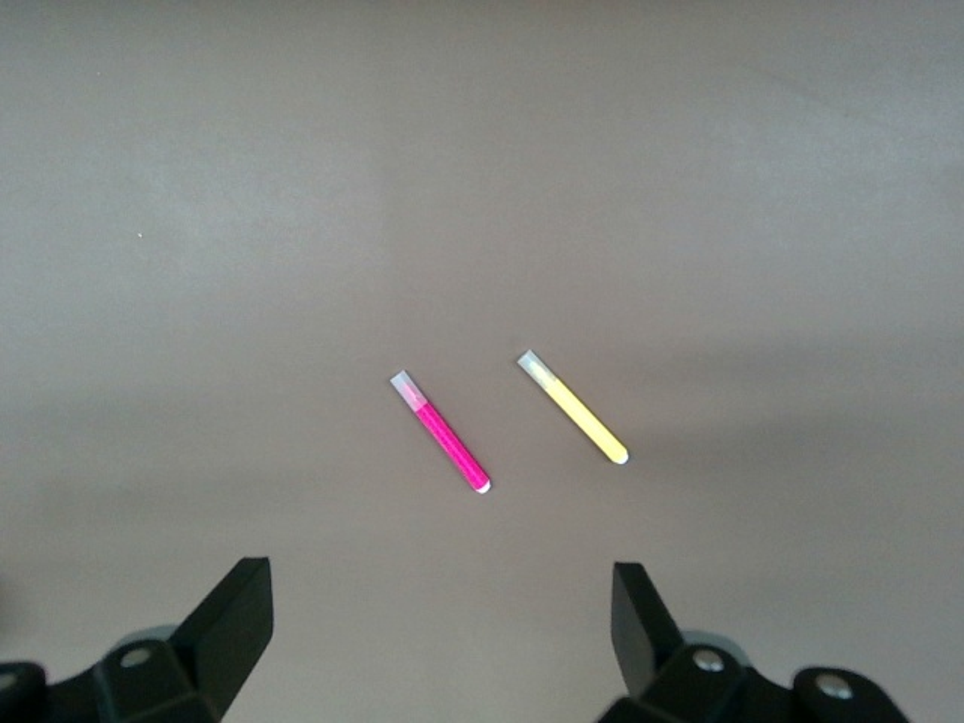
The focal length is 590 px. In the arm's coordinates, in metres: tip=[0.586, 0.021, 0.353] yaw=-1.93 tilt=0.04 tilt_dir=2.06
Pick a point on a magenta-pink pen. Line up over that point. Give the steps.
Magenta-pink pen: at (440, 430)
Spot straight below the gripper: (481, 371)
Gap right in the image ≈ -0.036 m
Gap up in the image ≈ -0.051 m
Image right, in the arm's axes = (cos(yaw), sin(yaw)) = (cos(-1.93), sin(-1.93)) = (-0.352, -0.936)
Image up, in the arm's axes = (-sin(yaw), cos(yaw)) = (0.936, -0.352)
Move = gap right × image right + gap up × image up = -0.036 × (-0.352, -0.936) + (-0.051) × (0.936, -0.352) = (-0.035, 0.052) m
Goal = tip + move = (0.586, 0.021) + (-0.035, 0.052) = (0.551, 0.073) m
Length of the move = √((-0.035)² + 0.052²) = 0.063 m
Lined up before the move (within 0.02 m)? 0.063 ≥ 0.02, so no
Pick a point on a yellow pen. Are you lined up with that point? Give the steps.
Yellow pen: at (530, 362)
Spot straight below the gripper: (481, 371)
Gap right in the image ≈ 0.044 m
Gap up in the image ≈ 0.009 m
Image right, in the arm's axes = (cos(yaw), sin(yaw)) = (cos(-1.93), sin(-1.93)) = (-0.352, -0.936)
Image up, in the arm's axes = (-sin(yaw), cos(yaw)) = (0.936, -0.352)
Move = gap right × image right + gap up × image up = 0.044 × (-0.352, -0.936) + 0.009 × (0.936, -0.352) = (-0.007, -0.044) m
Goal = tip + move = (0.586, 0.021) + (-0.007, -0.044) = (0.579, -0.023) m
Length of the move = √((-0.007)² + (-0.044)²) = 0.045 m
Lined up (within 0.02 m)? 0.045 ≥ 0.02, so no
